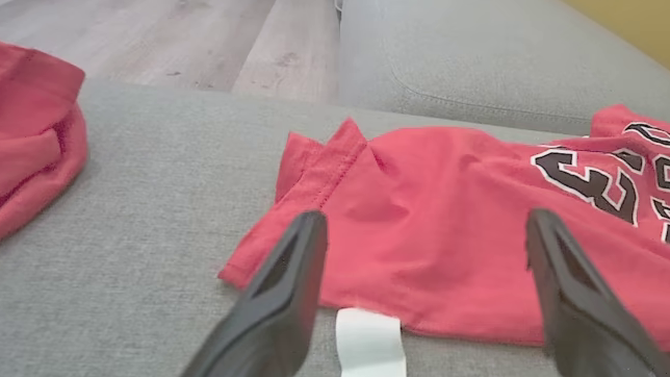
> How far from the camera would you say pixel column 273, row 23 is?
It's about 185.1 cm away.
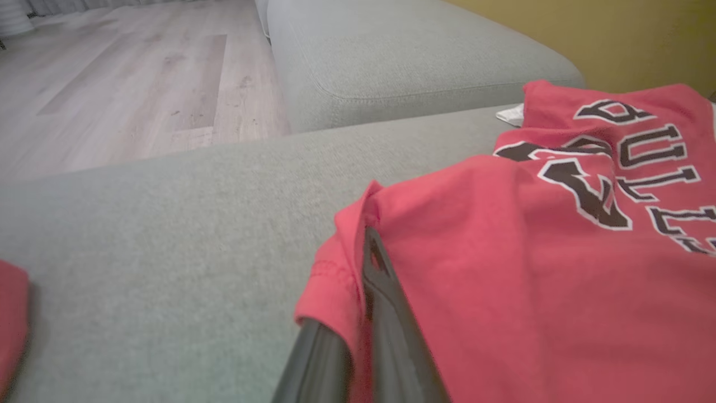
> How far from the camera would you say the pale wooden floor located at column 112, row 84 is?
It's about 119.7 cm away.
